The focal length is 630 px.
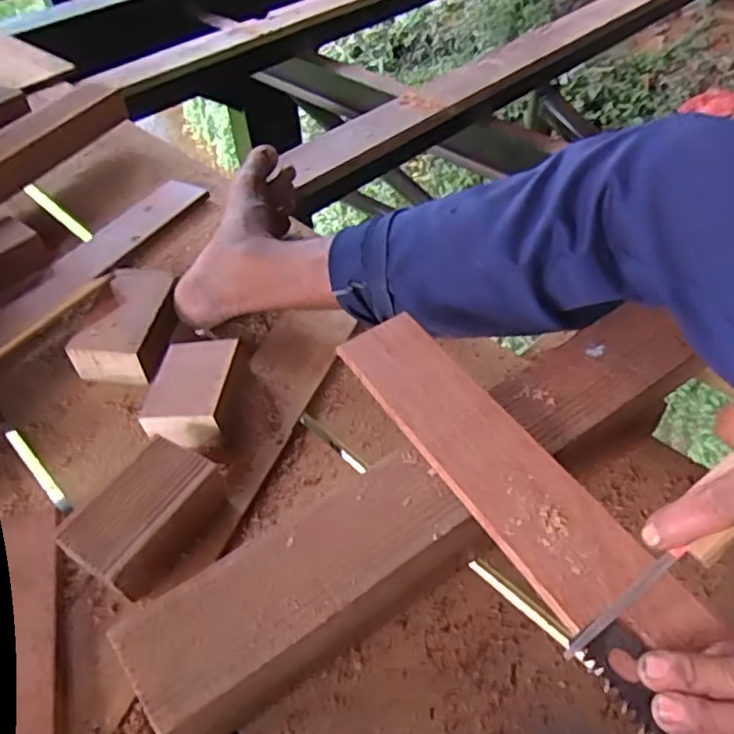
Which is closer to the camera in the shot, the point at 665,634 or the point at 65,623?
the point at 665,634

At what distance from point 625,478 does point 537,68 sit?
87.6 cm

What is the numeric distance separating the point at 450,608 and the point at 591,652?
0.129 metres

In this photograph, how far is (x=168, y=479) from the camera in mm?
457

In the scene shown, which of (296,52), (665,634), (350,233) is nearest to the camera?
(665,634)

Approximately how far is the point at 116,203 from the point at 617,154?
62.8cm

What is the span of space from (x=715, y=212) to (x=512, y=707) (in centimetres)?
35.5

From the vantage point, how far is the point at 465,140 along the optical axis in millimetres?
1162

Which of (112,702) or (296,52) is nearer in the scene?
(112,702)

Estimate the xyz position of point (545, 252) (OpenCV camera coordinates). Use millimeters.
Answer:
(137, -88, 481)

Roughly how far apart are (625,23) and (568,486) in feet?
4.009

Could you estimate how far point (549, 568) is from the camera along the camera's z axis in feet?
1.185

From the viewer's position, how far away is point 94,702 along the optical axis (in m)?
0.399

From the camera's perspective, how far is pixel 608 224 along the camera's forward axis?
46.5 cm

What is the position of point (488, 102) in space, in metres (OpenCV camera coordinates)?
(0.210, -0.457, 1.081)

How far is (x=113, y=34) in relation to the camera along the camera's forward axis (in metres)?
1.140

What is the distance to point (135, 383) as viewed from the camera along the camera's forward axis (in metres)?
0.576

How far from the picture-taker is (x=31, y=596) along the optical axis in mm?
432

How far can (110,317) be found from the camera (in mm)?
578

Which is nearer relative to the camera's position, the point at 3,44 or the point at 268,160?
the point at 268,160

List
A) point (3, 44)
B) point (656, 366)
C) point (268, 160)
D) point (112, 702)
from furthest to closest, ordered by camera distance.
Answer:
point (3, 44) > point (268, 160) > point (656, 366) > point (112, 702)

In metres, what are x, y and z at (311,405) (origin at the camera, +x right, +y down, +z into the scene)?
(-0.050, 0.035, 0.562)

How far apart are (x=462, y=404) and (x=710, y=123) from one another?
0.274m
